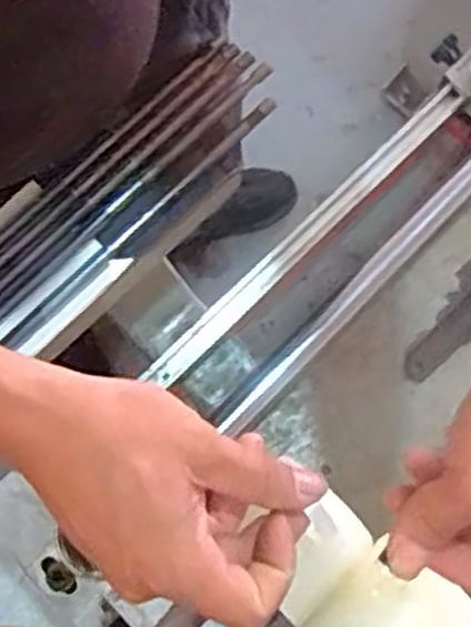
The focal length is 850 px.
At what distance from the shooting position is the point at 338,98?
159.7 centimetres

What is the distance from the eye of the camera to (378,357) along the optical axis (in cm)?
72.8

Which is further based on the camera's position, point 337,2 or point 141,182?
point 337,2

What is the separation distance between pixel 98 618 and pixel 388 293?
357 millimetres

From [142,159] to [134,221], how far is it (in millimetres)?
55

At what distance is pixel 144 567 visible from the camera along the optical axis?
1.139ft

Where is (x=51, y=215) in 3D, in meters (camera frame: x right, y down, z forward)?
(-0.140, -0.075, 0.643)

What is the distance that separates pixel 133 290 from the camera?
2.510ft

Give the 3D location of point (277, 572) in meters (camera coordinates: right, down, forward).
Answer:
(0.018, 0.112, 0.374)

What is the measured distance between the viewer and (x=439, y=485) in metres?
0.354

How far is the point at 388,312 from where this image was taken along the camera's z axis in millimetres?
738

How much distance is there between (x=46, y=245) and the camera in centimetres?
63.4

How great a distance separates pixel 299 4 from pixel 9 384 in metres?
1.470

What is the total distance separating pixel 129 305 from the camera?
76.2 cm

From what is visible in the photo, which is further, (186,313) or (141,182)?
(186,313)

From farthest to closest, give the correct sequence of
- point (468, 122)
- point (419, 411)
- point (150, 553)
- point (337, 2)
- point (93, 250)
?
1. point (337, 2)
2. point (468, 122)
3. point (419, 411)
4. point (93, 250)
5. point (150, 553)

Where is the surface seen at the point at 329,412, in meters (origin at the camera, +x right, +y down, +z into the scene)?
(0.079, 0.083, 0.722)

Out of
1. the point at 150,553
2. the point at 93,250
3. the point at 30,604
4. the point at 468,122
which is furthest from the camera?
the point at 468,122

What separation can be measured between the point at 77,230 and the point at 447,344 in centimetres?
32.8

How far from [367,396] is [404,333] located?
0.065 metres

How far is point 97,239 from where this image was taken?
640 millimetres

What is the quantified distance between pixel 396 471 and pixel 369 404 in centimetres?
5.8
